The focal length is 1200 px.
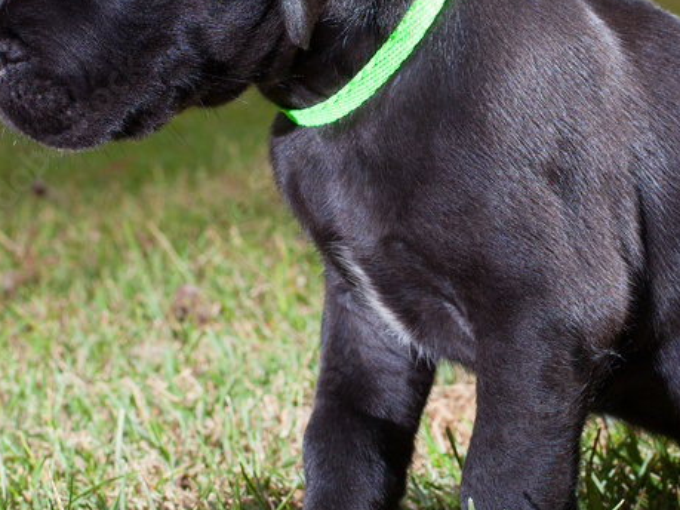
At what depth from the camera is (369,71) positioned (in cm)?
193

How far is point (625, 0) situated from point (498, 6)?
0.37 m

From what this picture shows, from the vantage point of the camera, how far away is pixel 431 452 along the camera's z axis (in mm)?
2508

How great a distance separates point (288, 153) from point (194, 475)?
75cm

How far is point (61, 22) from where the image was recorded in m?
2.06

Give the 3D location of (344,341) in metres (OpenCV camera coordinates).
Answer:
(0.01, 0.16, 2.30)

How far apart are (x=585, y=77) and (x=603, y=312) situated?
388 millimetres

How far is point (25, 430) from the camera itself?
271 centimetres

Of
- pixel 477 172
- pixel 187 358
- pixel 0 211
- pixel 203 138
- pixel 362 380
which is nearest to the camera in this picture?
pixel 477 172

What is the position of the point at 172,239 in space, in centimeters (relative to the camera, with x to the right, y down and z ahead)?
(-57, -6, 415)

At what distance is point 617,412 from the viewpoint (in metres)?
2.21

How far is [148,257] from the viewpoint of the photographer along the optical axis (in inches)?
157

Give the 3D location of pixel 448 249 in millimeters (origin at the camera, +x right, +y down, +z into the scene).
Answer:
(168, -8, 1857)

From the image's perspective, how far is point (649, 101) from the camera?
2037 mm

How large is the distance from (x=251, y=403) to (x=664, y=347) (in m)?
1.03

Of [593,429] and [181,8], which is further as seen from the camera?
[593,429]

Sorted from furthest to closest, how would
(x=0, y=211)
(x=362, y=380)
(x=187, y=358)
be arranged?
(x=0, y=211) > (x=187, y=358) > (x=362, y=380)

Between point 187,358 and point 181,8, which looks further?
point 187,358

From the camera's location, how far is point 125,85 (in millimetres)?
2082

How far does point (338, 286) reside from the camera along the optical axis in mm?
2257

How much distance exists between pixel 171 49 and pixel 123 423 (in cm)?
94

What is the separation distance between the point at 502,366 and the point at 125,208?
302 centimetres

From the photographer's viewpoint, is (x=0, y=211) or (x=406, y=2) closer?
(x=406, y=2)
